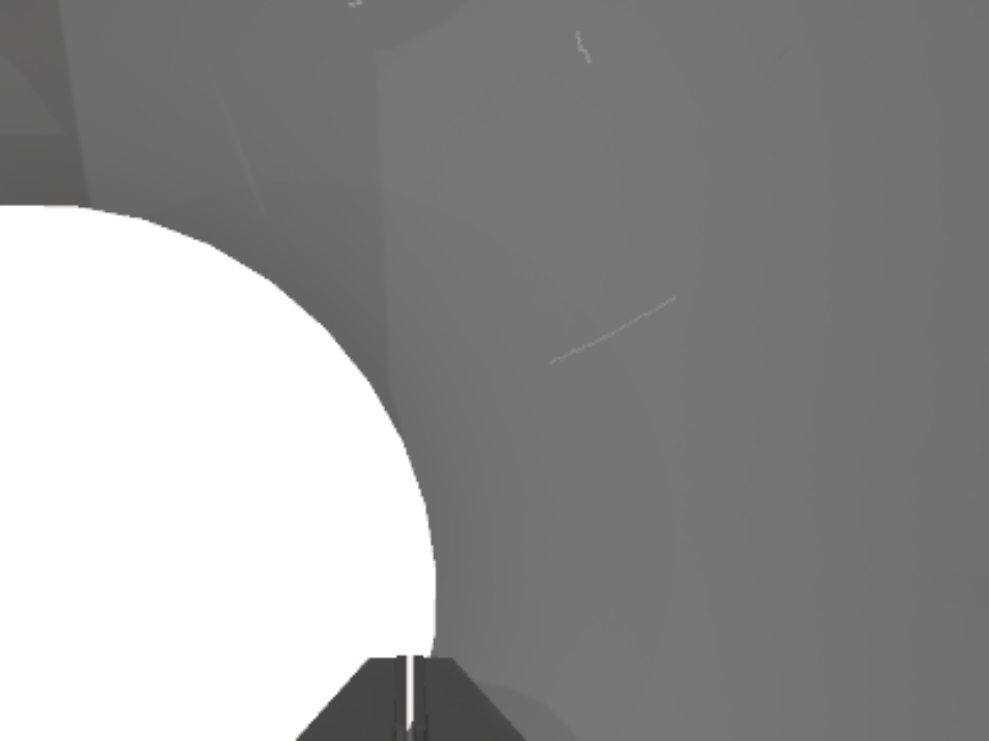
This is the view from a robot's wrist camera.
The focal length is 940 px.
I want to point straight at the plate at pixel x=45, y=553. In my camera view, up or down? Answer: Up
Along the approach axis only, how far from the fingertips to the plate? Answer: Approximately 4.0 centimetres
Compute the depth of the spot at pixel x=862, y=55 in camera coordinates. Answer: Approximately 17.5 centimetres
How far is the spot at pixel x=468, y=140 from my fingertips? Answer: Approximately 10.0 centimetres
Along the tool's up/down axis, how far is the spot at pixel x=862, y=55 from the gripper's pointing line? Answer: 10.5 centimetres up
